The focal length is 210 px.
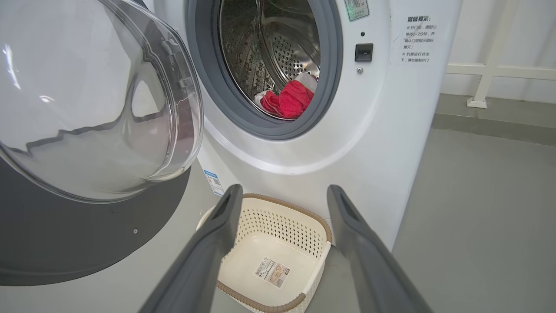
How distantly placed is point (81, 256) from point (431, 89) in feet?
1.461

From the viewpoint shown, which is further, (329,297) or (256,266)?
(256,266)

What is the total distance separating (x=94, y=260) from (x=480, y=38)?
1.266 metres

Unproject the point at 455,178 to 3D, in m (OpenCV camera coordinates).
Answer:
(0.551, 0.071, 0.654)

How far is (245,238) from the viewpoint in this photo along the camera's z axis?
59.2cm

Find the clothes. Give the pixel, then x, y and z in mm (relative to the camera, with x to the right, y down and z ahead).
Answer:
(291, 99), at (27, -120, 458)

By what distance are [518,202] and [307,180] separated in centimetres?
60.2

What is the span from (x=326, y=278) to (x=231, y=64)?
21.75 inches

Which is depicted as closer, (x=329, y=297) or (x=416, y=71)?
(x=416, y=71)

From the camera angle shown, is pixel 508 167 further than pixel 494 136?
No

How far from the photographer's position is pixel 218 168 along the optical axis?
636mm

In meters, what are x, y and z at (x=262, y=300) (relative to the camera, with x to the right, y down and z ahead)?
(-0.037, 0.313, 0.454)

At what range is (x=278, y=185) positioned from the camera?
50.9 centimetres

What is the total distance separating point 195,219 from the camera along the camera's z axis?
0.678 meters

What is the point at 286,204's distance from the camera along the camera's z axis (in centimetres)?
51.1

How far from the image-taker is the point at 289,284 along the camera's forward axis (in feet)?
1.547

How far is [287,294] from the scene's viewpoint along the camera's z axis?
1.495ft

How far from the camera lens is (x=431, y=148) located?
779mm

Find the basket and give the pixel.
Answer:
(312,219)
